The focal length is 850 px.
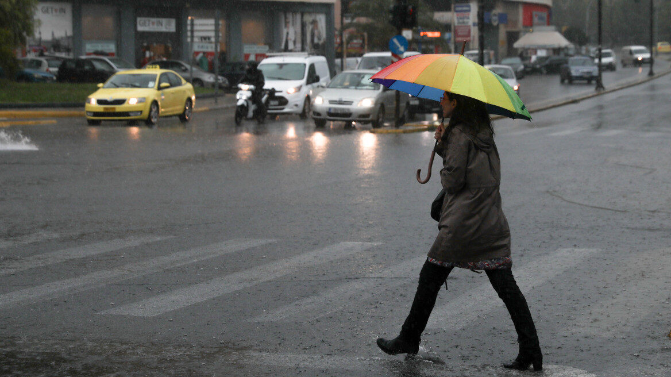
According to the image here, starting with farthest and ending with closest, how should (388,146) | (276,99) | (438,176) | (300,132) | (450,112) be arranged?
(276,99) > (300,132) > (388,146) > (438,176) > (450,112)

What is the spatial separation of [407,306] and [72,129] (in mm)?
16553

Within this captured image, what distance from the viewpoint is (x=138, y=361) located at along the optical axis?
16.0 ft

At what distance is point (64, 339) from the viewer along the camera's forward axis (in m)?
5.32

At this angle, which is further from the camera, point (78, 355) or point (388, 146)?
point (388, 146)

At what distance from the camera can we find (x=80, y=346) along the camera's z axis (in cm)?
517

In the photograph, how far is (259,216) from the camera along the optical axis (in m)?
9.57

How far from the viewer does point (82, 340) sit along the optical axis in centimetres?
529

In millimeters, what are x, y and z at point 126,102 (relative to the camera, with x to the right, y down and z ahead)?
(-5362, -2199, 21656)

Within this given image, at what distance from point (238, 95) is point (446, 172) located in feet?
62.3

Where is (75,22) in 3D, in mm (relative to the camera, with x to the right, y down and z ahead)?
(-13889, -8886, 45188)

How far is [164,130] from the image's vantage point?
68.9 ft

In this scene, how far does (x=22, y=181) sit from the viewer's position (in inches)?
476

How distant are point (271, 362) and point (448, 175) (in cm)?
148

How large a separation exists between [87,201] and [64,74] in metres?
28.4

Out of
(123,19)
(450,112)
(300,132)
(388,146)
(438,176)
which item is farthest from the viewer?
(123,19)

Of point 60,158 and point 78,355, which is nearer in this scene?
point 78,355

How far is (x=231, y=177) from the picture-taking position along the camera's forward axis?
12.6 metres

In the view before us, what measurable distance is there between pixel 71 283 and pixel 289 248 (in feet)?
6.93

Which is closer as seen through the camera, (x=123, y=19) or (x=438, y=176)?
(x=438, y=176)

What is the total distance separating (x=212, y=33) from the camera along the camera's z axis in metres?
32.3

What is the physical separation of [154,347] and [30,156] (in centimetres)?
1084

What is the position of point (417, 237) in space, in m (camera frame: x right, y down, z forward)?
(0.82, 0.49, 8.50)
